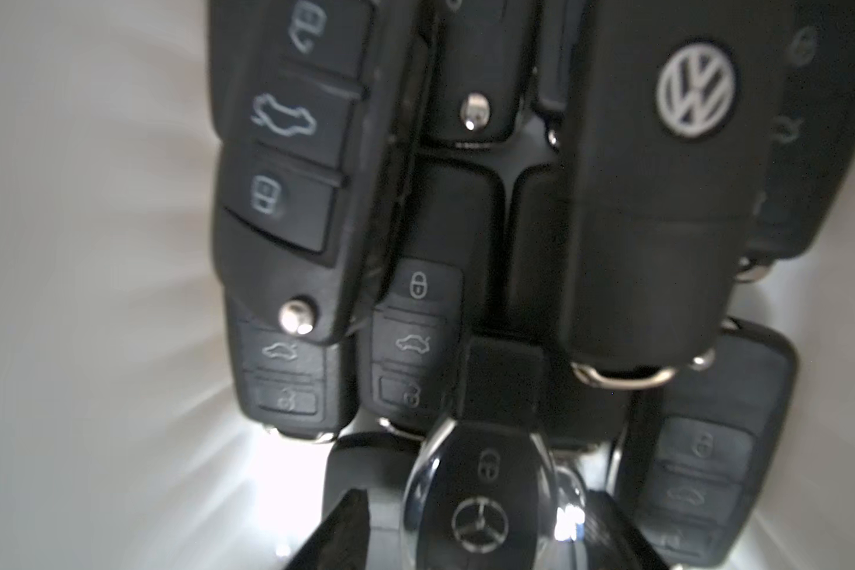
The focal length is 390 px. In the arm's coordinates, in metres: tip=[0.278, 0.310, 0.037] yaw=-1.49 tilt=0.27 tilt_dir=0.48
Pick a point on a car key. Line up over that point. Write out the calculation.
Car key: pixel (321, 120)
Spot straight below the gripper: (483, 506)
Error right in the image ≈ -0.025 m
Error up in the image ≈ 0.080 m
Image right, in the arm's axes = (cos(yaw), sin(yaw)) = (cos(-1.49), sin(-1.49)) = (0.081, -0.997)
Image up, in the arm's axes = (-sin(yaw), cos(yaw)) = (0.997, 0.081)
Move = error right × image right + error up × image up = -0.025 × (0.081, -0.997) + 0.080 × (0.997, 0.081) = (0.078, 0.031) m
Target = tip + move = (0.278, 0.310) + (0.078, 0.031) = (0.356, 0.341) m
Distance to move = √(0.078² + 0.031²) = 0.084 m
Lined up before the move (within 0.02 m)? 0.084 ≥ 0.02, so no
